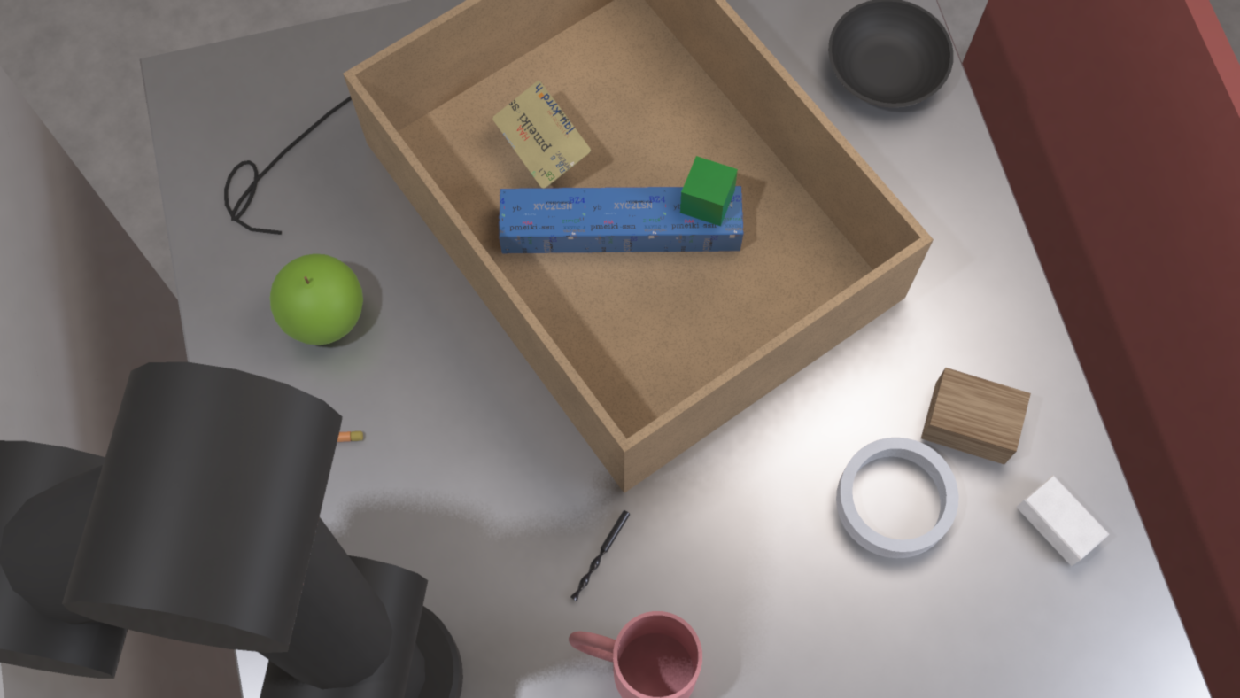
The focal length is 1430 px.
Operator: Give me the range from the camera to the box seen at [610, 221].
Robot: 122.0 cm
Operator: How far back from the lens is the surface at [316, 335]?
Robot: 117.6 cm
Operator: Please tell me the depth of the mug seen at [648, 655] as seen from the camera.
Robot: 112.6 cm
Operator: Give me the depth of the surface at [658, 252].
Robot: 124.9 cm
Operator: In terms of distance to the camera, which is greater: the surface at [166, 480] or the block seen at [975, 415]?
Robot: the block seen at [975, 415]
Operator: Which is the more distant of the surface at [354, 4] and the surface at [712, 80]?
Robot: the surface at [354, 4]
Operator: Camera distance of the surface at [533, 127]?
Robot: 124.5 cm
